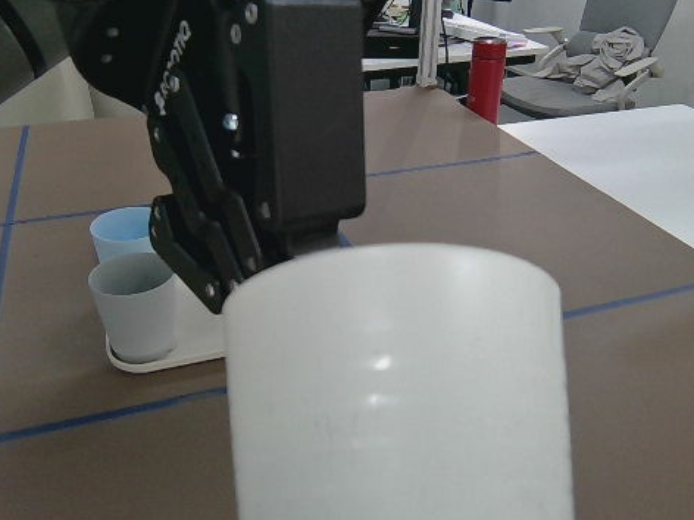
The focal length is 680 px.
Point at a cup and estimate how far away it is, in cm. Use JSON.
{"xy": [399, 382], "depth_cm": 14.7}
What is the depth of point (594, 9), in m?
3.01
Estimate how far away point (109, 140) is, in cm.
115.6
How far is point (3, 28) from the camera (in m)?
0.29
